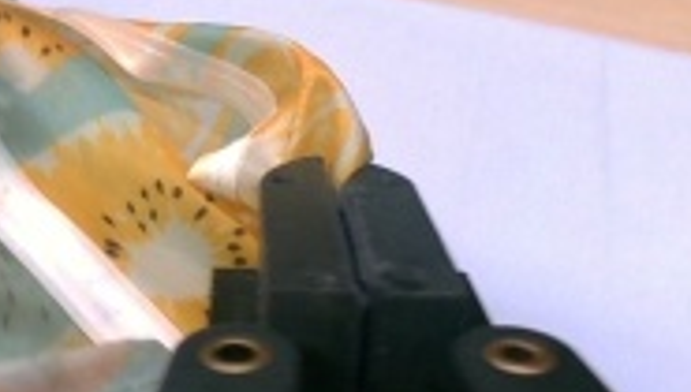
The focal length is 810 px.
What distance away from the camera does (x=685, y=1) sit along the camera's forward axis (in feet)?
1.261

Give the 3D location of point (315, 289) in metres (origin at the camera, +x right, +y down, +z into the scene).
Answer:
(-0.003, 0.009, 0.080)

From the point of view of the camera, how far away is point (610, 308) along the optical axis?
0.269 meters

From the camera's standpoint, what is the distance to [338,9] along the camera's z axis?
0.356 metres

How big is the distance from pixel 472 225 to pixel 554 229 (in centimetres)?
2.8

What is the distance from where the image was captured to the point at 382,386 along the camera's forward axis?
3.19 inches

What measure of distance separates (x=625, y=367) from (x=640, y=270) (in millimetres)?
37

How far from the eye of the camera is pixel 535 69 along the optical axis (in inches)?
13.22

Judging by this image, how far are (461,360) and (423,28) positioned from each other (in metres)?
0.290

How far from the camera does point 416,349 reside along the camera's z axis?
0.081 metres

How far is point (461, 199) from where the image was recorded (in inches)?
11.57

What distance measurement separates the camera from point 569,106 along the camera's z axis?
32.4 cm

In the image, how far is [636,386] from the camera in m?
0.254

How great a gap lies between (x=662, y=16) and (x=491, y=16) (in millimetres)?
81

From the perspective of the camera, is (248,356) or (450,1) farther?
(450,1)

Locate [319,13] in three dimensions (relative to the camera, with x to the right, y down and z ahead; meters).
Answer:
(-0.012, -0.080, 0.353)

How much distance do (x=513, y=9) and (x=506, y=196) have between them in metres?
0.117

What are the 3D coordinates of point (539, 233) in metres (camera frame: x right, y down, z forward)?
(0.065, 0.013, 0.286)
